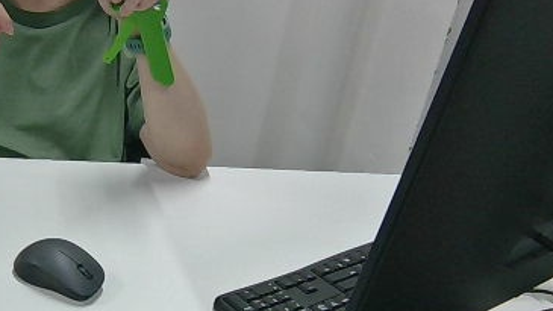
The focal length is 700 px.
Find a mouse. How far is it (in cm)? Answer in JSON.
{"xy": [56, 264], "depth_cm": 77.8}
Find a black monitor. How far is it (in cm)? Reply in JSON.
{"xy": [531, 166], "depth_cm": 51.8}
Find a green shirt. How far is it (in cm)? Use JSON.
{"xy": [43, 97], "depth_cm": 109.6}
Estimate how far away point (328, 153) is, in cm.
228.8
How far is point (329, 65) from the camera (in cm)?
214.9
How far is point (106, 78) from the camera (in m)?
1.126
